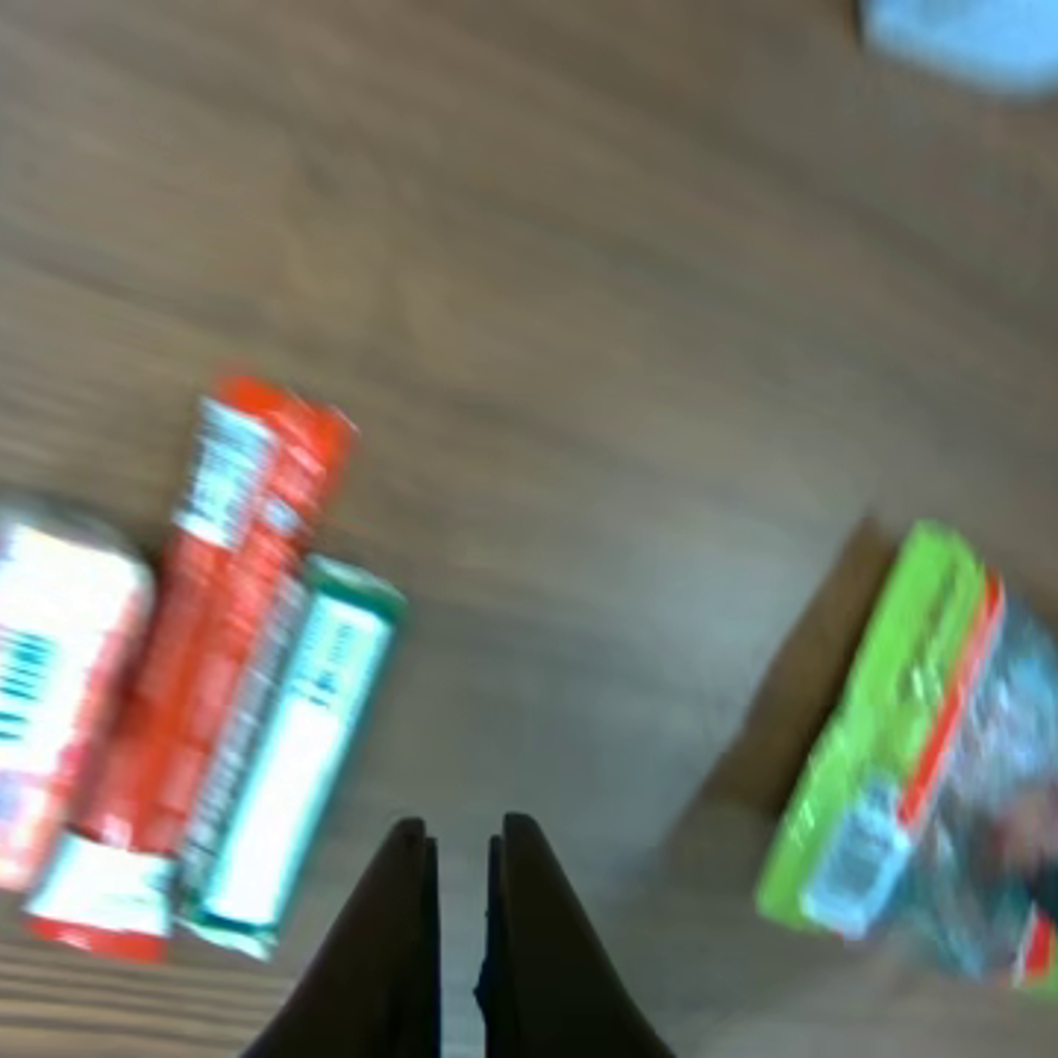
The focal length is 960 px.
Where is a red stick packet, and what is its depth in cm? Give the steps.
Pixel: (274, 439)
Opposite edges: (83, 947), (287, 396)
Size in the image = √((287 − 83)² + (947 − 396)²) = 588 px
Physical size ≈ 15.5 cm
Depth = focal length × physical size / size in the image = 960 × 15.5 / 588 = 25.3 cm
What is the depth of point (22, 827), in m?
0.193
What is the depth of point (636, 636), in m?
0.307
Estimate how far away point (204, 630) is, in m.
0.243
